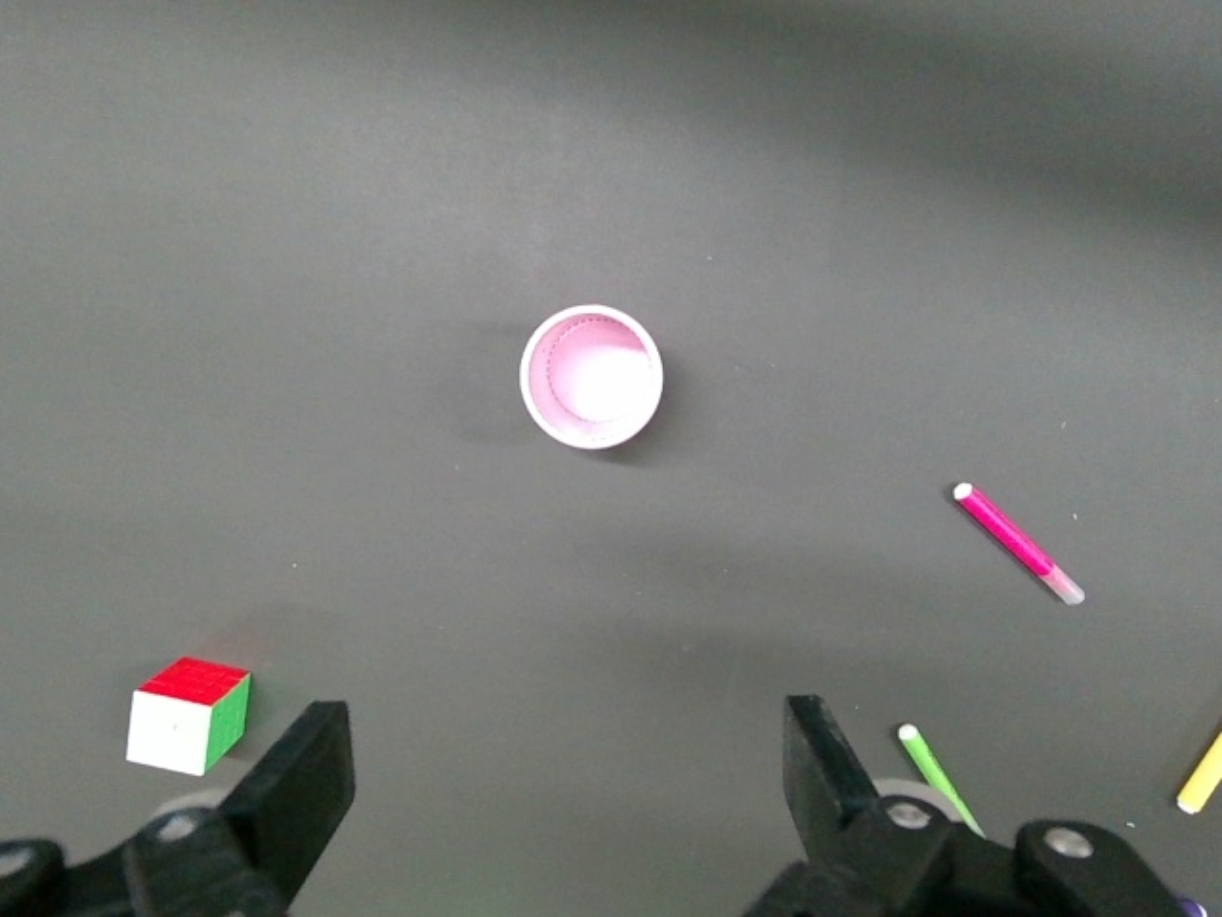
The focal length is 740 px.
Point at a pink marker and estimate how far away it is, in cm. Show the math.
Pixel: (1020, 543)
Endpoints: (958, 485), (1079, 601)
Size in the image = √((1079 - 958)² + (601 - 485)²) = 168 px
Physical size ≈ 13.5 cm
Distance = focal length · physical size / size in the image = 740 · 13.5 / 168 = 59.5 cm
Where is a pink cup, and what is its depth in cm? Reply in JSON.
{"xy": [594, 375], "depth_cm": 55.1}
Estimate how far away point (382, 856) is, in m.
0.633
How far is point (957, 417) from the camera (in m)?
0.559
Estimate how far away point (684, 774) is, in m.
0.612
